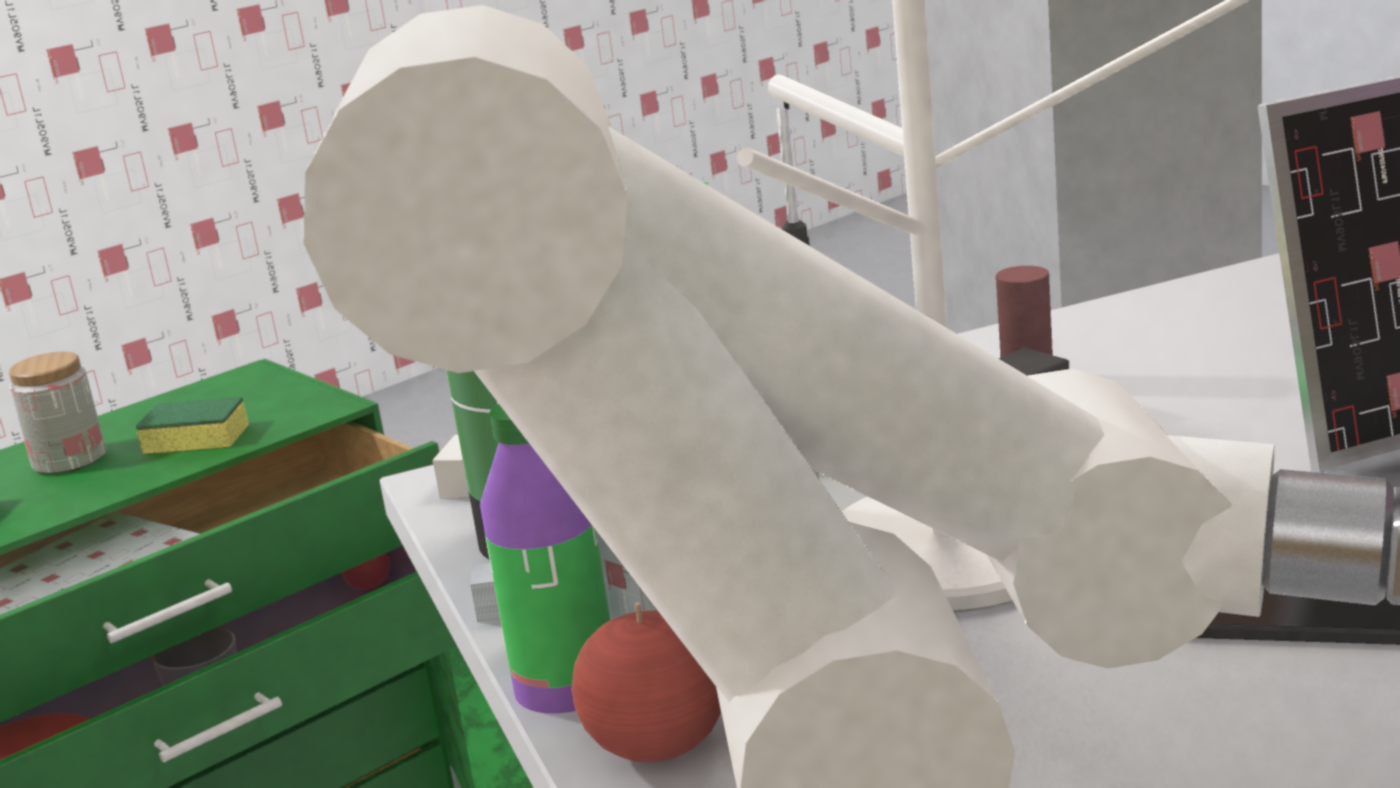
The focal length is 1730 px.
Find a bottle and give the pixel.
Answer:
(540, 571)

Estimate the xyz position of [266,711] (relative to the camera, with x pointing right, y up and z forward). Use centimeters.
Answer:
(-46.5, -34.1, 185.8)

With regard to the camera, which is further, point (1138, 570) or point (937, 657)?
point (1138, 570)

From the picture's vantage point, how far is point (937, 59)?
2.618m

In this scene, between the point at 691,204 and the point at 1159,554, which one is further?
the point at 1159,554

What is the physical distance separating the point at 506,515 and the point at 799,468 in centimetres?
30.0

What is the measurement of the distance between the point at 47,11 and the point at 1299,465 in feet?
9.599

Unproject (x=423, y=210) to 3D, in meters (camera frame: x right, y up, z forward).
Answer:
(-0.077, 0.051, 0.482)

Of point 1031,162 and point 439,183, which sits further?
point 1031,162

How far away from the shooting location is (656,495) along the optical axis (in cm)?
53.7

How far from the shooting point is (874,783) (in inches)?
22.17

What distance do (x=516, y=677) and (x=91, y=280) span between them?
289.4 cm

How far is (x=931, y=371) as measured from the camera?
23.95 inches

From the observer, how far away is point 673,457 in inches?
20.95

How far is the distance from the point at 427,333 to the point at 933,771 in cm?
21.9

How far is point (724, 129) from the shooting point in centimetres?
454.4

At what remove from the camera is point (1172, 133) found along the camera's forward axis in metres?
2.422

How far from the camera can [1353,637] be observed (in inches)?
33.09
